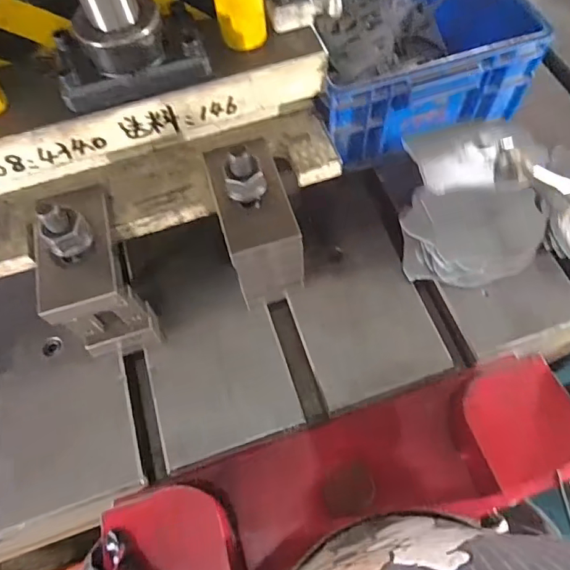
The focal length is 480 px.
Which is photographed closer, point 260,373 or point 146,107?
point 146,107

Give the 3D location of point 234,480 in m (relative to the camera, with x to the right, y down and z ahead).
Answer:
(-0.059, 0.230, 0.606)

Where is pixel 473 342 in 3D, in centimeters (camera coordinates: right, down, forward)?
(24.5, 7.1, 63.2)

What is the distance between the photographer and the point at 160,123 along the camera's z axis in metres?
0.528

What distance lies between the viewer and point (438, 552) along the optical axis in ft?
0.968

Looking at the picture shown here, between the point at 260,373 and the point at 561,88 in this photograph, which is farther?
the point at 561,88

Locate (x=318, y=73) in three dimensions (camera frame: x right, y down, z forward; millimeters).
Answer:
(39, -244, 530)

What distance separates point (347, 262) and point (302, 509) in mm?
315

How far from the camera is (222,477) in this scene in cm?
60.5

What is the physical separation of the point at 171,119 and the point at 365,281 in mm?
331

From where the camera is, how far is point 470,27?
0.750m

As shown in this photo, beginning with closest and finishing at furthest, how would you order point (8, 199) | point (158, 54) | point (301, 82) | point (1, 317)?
point (158, 54)
point (301, 82)
point (8, 199)
point (1, 317)

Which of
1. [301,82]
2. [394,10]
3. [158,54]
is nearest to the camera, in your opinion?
[158,54]

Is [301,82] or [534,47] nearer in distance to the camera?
[301,82]

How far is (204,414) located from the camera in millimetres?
628

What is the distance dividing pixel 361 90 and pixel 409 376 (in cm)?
36.7

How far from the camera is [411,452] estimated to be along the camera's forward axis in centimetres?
62.1

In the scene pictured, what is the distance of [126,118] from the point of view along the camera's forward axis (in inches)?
20.03

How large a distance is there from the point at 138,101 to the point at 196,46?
8.4 cm

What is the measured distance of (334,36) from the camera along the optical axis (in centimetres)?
78.2

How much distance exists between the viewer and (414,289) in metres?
0.660

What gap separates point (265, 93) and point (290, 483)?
46.7 centimetres

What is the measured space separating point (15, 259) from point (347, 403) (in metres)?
0.439
